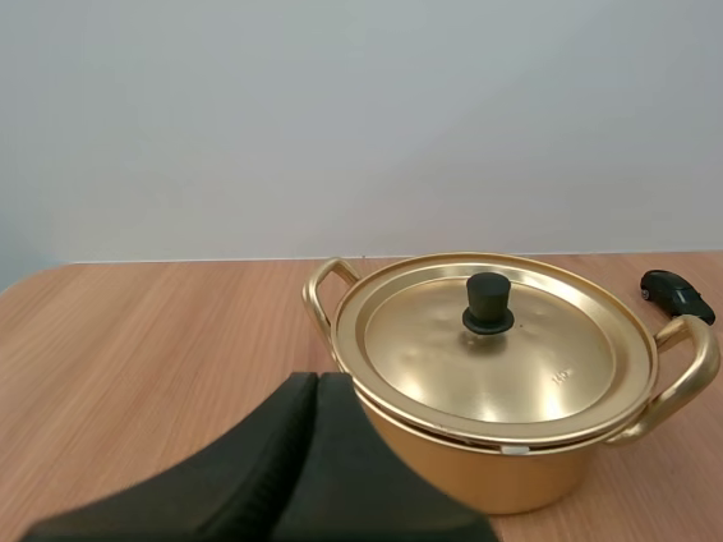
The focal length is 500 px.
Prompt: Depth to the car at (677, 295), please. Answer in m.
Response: Around 0.393 metres.

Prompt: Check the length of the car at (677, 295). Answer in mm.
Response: Around 64 millimetres.

